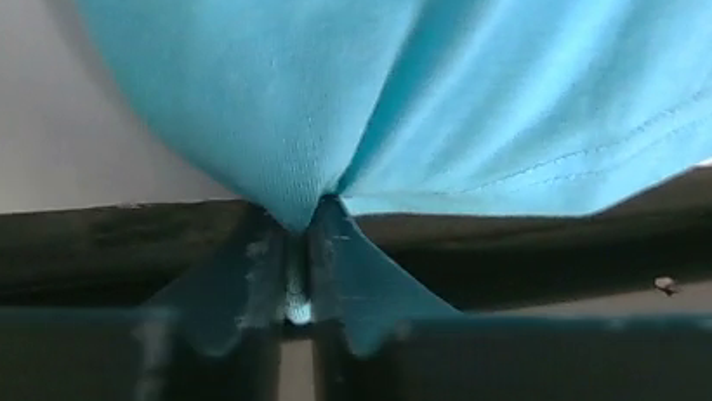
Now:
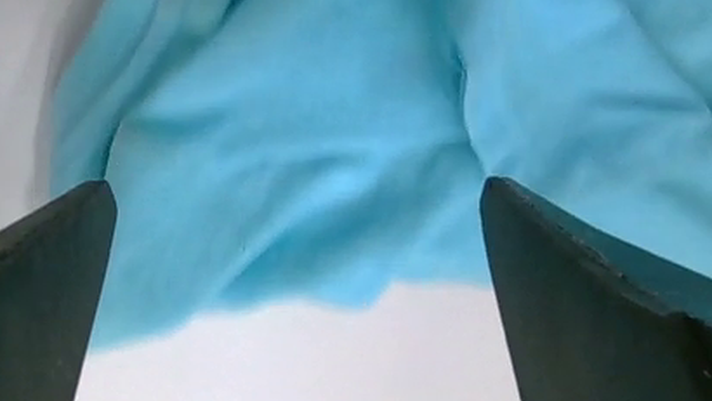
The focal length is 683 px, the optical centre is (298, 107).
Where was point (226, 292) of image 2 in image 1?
out of view
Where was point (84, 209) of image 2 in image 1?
on the gripper
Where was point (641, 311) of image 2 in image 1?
on the gripper
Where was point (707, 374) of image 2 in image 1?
on the gripper
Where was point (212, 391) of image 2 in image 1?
out of view
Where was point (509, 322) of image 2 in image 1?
on the gripper
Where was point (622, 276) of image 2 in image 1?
on the gripper
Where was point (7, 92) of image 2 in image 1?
out of view
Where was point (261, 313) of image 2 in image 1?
out of view
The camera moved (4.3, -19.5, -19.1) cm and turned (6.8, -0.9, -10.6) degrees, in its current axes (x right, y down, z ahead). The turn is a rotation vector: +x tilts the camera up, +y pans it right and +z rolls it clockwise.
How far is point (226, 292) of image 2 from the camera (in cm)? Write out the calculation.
In image 1: out of view, so can't triangulate
Depth by eye ≈ 23.6 cm
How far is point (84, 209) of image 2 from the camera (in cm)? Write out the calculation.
In image 1: it moves with the camera, so can't triangulate
Depth by eye ≈ 12.9 cm
